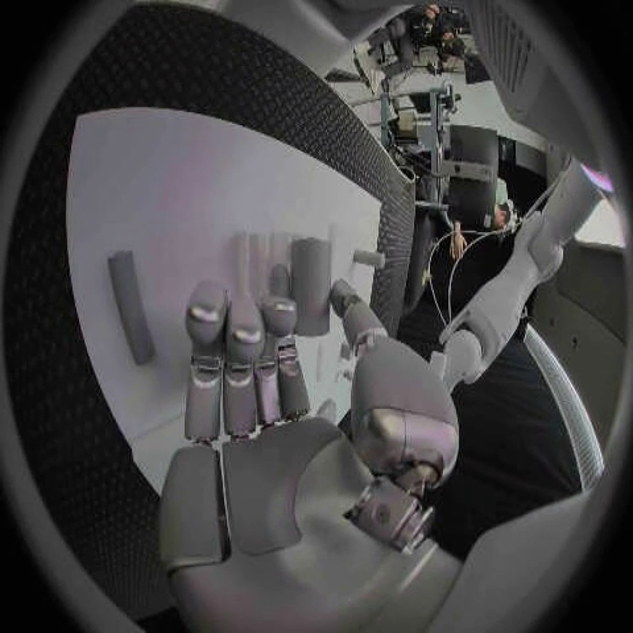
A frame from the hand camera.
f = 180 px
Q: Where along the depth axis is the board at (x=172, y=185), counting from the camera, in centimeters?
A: Seen from the camera, the board at (x=172, y=185) lies at a depth of 7.4 cm.
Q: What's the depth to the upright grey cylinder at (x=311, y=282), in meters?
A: The upright grey cylinder at (x=311, y=282) has a depth from the camera of 0.132 m.
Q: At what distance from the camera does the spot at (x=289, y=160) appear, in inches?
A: Measured from the camera, the spot at (x=289, y=160) is 5.1 in away.
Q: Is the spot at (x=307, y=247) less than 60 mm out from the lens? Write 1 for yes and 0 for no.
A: 0
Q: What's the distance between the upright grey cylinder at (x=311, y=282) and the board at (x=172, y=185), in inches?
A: The vector from the upright grey cylinder at (x=311, y=282) to the board at (x=172, y=185) has a length of 4.3 in.
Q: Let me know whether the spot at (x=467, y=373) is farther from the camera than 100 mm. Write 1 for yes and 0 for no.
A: 1
